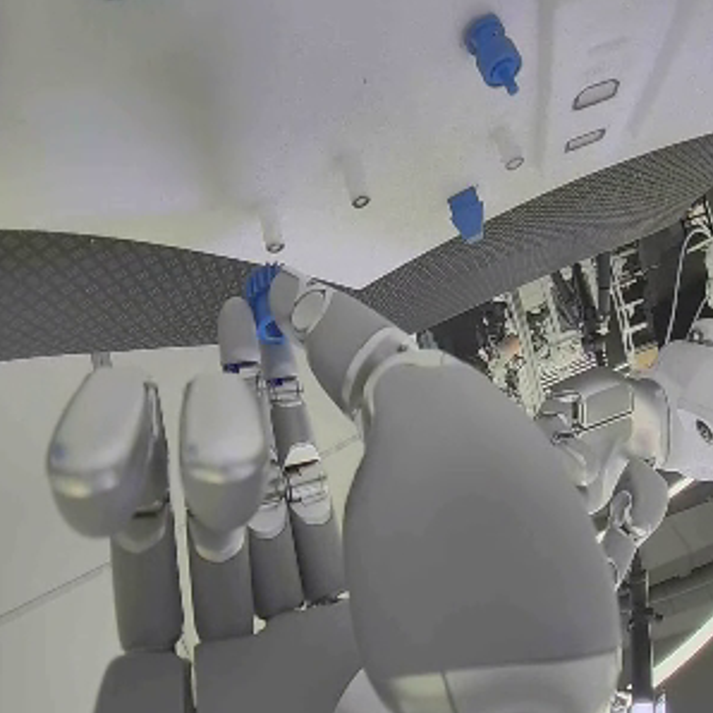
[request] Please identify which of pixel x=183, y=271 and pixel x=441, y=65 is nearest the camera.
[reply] Pixel x=441, y=65
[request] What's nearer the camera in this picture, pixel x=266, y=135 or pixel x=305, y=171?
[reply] Pixel x=266, y=135
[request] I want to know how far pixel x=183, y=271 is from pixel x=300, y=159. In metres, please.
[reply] About 0.090 m
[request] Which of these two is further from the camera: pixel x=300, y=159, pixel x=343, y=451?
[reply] Pixel x=343, y=451
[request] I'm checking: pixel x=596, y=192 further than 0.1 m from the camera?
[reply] Yes
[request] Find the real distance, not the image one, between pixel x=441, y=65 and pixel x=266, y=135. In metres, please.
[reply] About 0.065 m
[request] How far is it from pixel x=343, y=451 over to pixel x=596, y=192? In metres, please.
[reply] About 1.149 m
